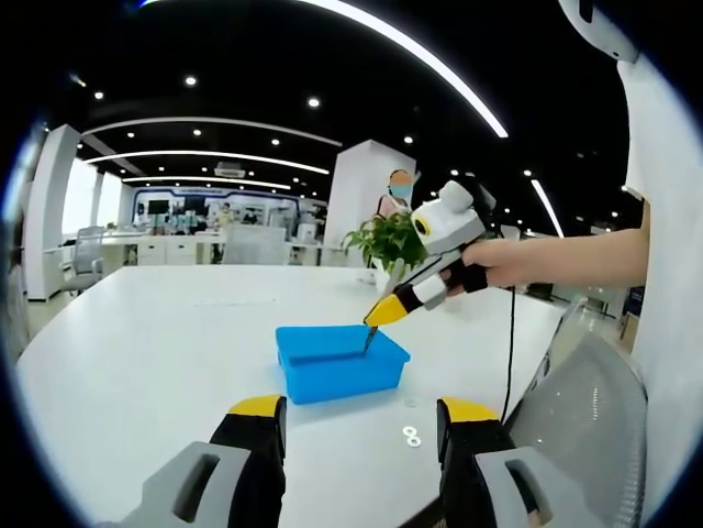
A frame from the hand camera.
Next: the spot at column 387, row 431 or the spot at column 456, row 290, which is closer to the camera?
=> Should be the spot at column 387, row 431.
Depth of the spot at column 471, row 127 from the viewer? (Unit: inches)
=> I'd say 85.1in.
What distance separates the spot at column 352, row 471 from the camera? (Unit: inches)
=> 6.5in.
Is the spot at column 293, row 426 further back in the scene than the spot at column 458, row 307?
=> No.
What's the distance to the spot at column 299, row 218 from the camera position? (Unit: inches)
=> About 180.2in from the camera.
Kindly provide the distance between the spot at column 352, row 471 and the spot at column 458, row 307. (Unit: inches)
=> Around 30.5in, point to point.
Let me check the distance from the spot at column 293, row 426 to the spot at column 456, row 290. (Unit: inches)
=> Roughly 9.9in in a straight line.
